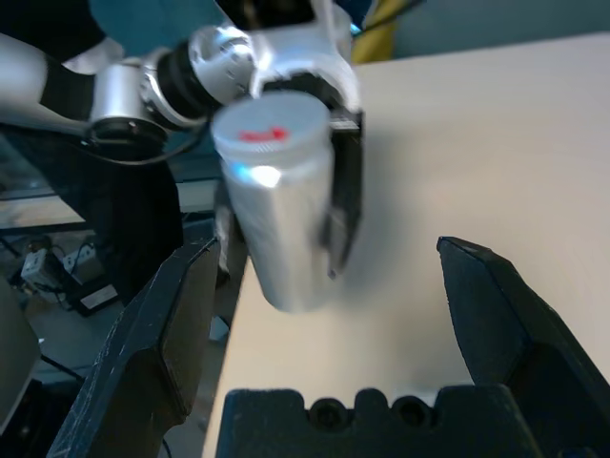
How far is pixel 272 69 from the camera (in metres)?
0.233

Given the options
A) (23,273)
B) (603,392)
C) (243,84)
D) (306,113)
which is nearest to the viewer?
(603,392)

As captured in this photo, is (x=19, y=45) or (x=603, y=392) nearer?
(x=603, y=392)

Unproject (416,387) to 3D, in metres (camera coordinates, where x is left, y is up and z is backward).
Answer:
(-0.088, -0.117, -0.275)

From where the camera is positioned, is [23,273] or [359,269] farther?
[23,273]

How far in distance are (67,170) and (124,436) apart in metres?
0.789

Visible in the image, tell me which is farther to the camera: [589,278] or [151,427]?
[589,278]

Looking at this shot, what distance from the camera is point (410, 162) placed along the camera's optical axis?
47.1 centimetres

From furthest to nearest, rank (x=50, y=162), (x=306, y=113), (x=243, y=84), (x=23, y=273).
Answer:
(x=23, y=273), (x=50, y=162), (x=243, y=84), (x=306, y=113)

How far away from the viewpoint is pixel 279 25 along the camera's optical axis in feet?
0.754

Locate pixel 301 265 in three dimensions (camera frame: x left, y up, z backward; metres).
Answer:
(-0.002, -0.019, -0.194)

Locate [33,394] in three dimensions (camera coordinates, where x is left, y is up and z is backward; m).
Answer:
(0.234, -0.146, -0.327)

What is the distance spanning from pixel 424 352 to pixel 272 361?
124 millimetres

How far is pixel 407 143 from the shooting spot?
0.503 metres

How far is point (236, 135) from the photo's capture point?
0.162m

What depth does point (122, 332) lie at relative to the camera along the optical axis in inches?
3.16

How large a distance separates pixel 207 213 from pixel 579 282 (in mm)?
1300

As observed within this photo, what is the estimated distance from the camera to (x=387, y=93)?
2.053 ft

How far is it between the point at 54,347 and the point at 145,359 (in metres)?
1.401

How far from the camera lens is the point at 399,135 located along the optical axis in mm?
523

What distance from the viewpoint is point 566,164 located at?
1.340 ft

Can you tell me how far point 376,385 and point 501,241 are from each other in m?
0.184

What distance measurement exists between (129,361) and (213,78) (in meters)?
0.259
